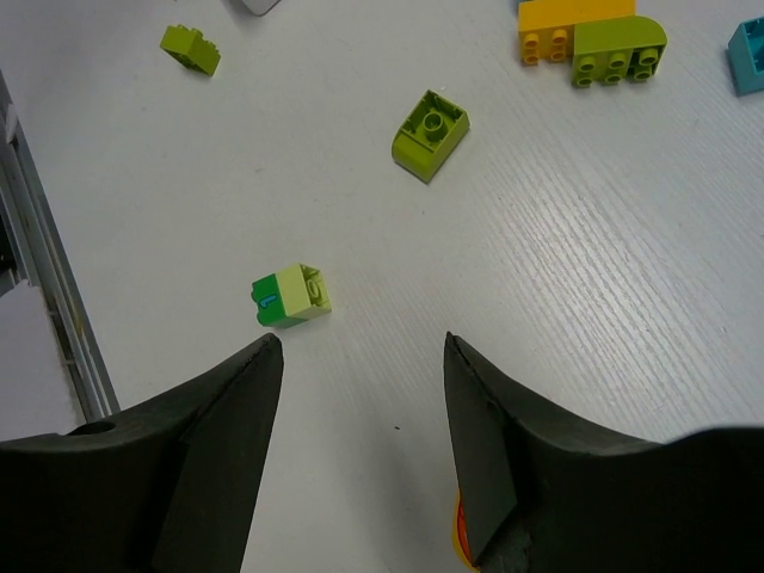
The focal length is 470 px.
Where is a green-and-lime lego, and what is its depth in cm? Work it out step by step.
Pixel: (290, 297)
Edges: (257, 308), (324, 284)
Size in the image = sqrt((324 - 257)^2 + (308 - 284)^2) = 71 px
Actual size ≈ 4.8 cm
Distance from the camera = focal length * actual size / size in the image = 470 * 4.8 / 71 = 31.8 cm
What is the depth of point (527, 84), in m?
0.306
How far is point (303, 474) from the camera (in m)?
0.324
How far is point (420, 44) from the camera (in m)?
0.334
